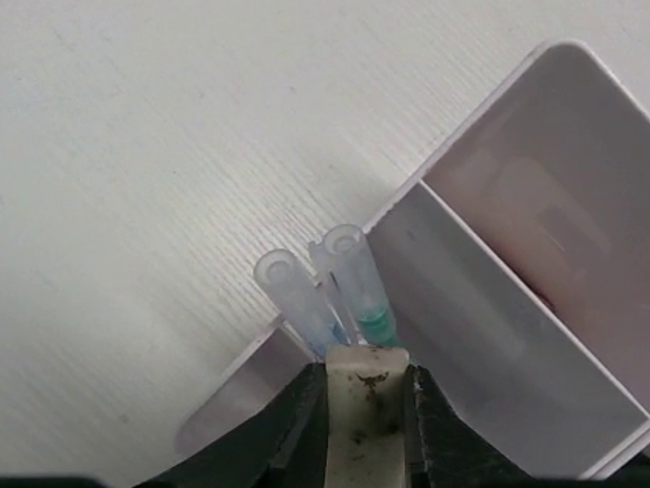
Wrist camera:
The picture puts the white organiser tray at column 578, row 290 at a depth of 0.242 m.
